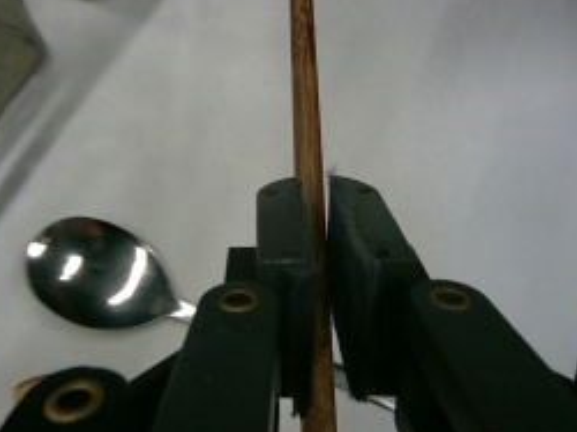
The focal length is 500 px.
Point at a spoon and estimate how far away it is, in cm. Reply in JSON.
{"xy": [98, 269], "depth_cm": 17.3}
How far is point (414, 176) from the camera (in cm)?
20.7
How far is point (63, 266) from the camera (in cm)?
17.1
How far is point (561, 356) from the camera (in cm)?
18.4
